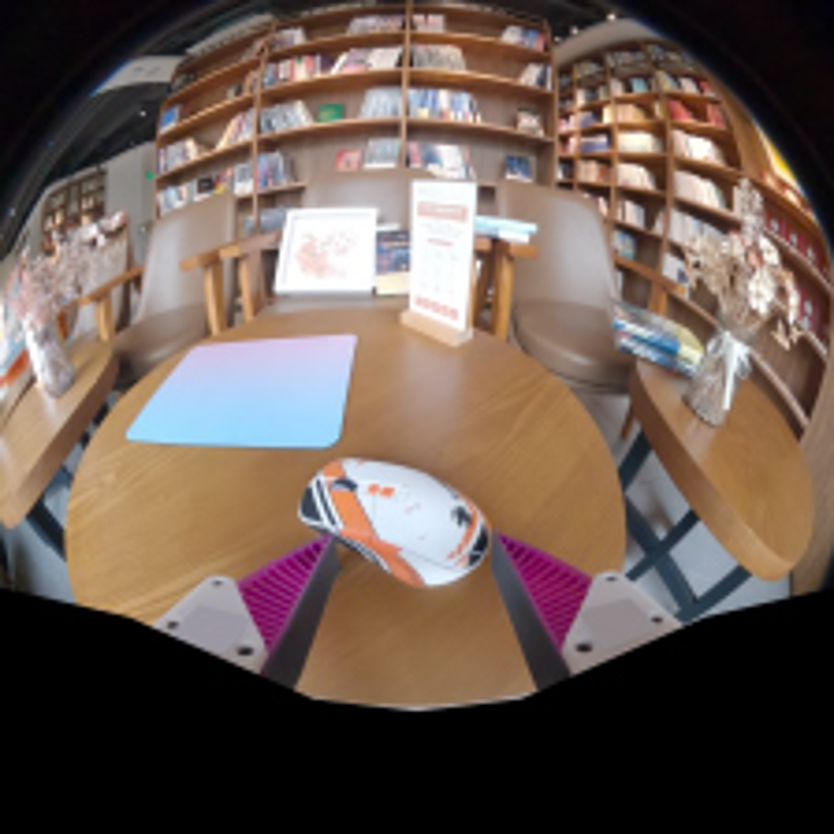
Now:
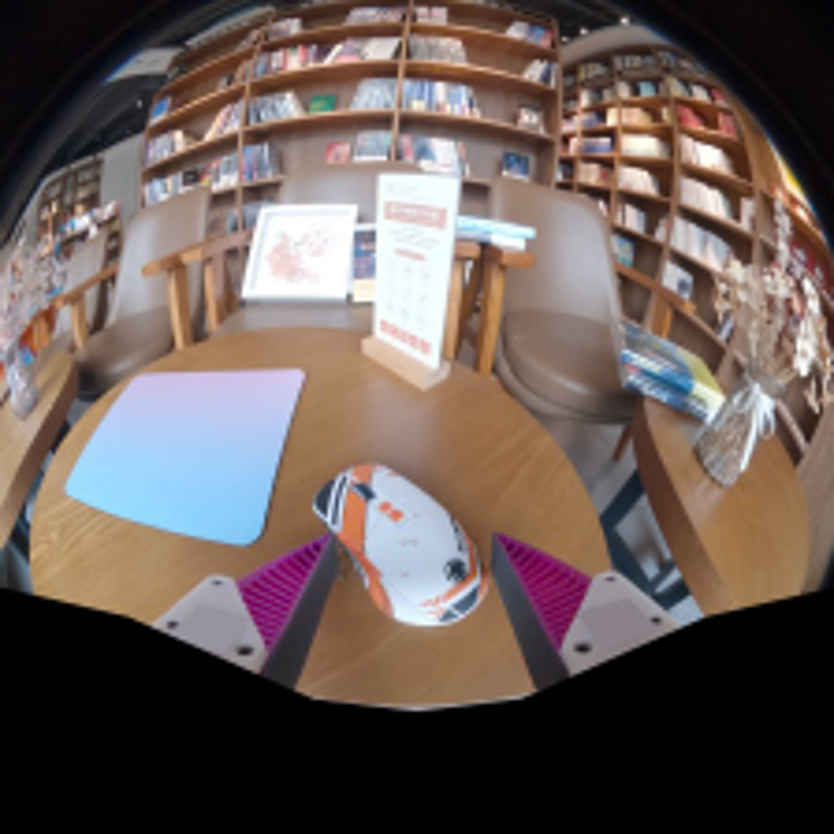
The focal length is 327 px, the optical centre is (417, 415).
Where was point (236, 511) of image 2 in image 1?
[315, 426]
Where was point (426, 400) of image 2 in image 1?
[456, 355]
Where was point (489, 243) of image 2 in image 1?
[498, 238]
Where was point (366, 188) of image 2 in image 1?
[386, 192]
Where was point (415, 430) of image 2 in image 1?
[451, 372]
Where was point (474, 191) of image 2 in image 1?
[483, 194]
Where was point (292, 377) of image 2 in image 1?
[346, 341]
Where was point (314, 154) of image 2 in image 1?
[326, 162]
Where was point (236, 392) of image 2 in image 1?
[299, 352]
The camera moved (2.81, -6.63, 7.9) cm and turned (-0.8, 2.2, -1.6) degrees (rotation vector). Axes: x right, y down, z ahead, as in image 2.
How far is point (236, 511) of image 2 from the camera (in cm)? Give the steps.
In image 1: (315, 426)
Lens distortion: too large to triangulate
Estimated depth ≈ 20.3 cm
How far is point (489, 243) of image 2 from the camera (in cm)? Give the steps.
In image 1: (498, 238)
Lens distortion: too large to triangulate
Estimated depth ≈ 56.0 cm
